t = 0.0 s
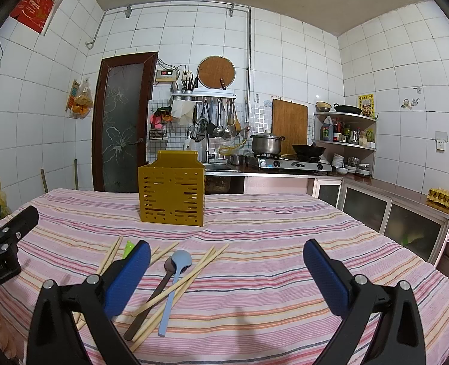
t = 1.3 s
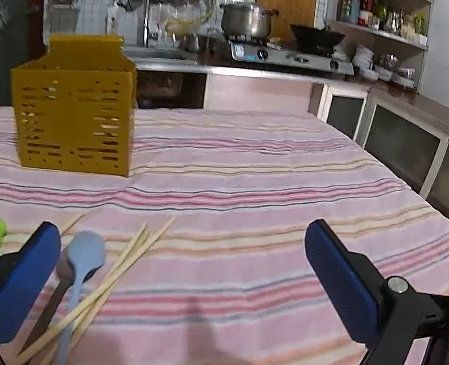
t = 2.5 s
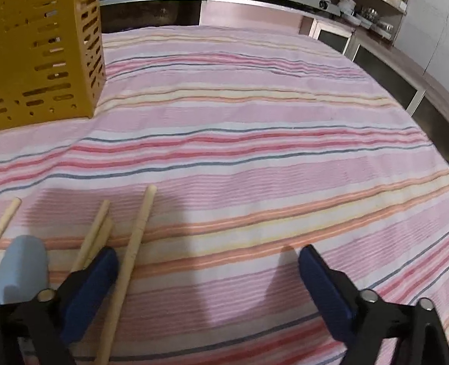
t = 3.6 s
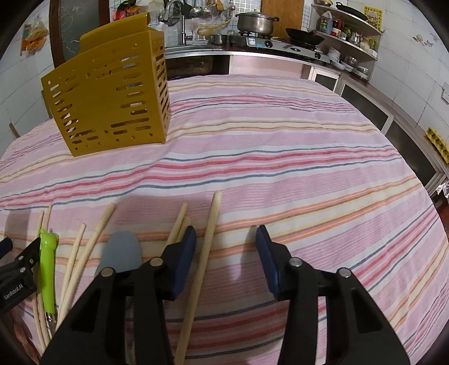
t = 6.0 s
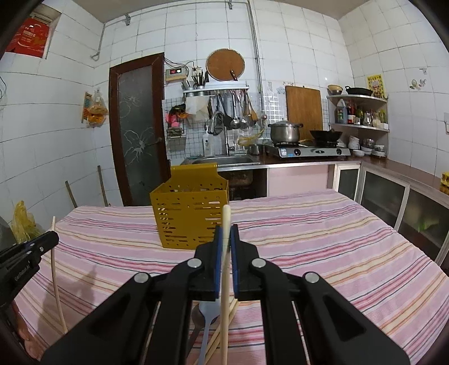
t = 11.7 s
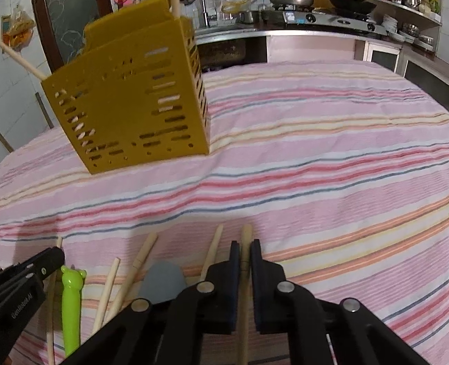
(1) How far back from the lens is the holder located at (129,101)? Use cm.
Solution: around 16 cm
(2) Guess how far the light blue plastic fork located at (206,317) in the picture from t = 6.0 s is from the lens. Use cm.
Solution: around 18 cm
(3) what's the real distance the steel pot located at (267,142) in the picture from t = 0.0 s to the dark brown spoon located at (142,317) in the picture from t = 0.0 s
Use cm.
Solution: around 139 cm
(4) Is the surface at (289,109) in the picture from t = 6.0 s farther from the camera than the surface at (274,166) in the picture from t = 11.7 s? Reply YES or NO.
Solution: YES
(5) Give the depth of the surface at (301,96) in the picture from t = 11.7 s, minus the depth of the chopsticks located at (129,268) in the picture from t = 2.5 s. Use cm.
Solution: 15 cm
